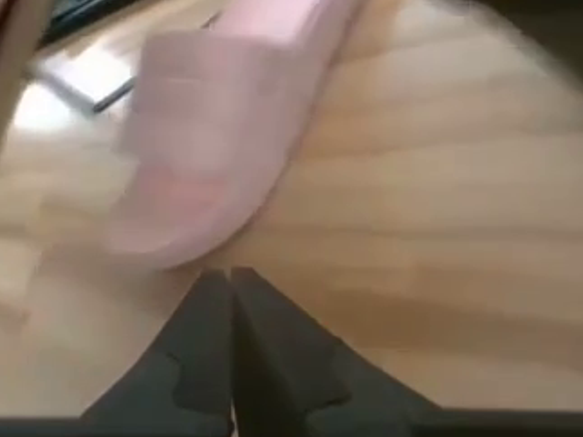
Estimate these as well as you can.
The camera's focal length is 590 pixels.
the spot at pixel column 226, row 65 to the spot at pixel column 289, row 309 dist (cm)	20.6
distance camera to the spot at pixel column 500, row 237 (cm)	21.2
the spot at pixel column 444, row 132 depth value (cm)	24.5
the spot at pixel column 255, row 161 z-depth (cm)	28.3
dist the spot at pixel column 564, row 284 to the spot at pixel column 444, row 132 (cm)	7.7
